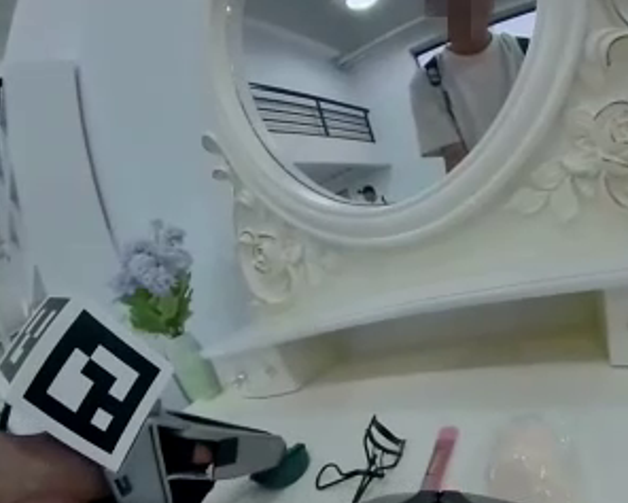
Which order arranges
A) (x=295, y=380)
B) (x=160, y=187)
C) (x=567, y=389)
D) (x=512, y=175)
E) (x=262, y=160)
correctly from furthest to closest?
(x=160, y=187)
(x=262, y=160)
(x=295, y=380)
(x=512, y=175)
(x=567, y=389)

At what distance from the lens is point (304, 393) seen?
0.413 meters

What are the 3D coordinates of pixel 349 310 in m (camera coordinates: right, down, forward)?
(0.037, 0.066, 0.361)

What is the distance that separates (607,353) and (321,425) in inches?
11.28

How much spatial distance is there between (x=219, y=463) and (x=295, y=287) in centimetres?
33.2

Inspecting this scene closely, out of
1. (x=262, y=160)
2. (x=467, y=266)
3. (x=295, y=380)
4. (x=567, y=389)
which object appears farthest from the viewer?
(x=262, y=160)

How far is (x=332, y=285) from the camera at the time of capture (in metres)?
0.483

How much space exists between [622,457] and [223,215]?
684 mm

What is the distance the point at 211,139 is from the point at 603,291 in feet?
1.913

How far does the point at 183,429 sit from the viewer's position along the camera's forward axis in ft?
0.703

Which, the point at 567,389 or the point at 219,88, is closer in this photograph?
the point at 567,389

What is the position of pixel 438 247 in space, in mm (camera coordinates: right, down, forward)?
(142, -9, 363)

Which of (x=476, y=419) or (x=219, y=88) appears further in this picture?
(x=219, y=88)

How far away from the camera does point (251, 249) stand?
0.577 metres

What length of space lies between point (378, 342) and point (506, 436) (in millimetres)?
283

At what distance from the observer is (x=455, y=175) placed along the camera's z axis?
0.326 m

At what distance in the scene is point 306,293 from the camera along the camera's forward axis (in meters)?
0.519

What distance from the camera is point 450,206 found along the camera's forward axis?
33.4 cm

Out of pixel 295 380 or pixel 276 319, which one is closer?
pixel 295 380

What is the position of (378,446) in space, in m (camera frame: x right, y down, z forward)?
(0.041, 0.150, 0.217)

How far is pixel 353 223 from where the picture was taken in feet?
1.376

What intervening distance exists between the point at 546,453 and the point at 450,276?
24.1 cm

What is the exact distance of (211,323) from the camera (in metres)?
0.810
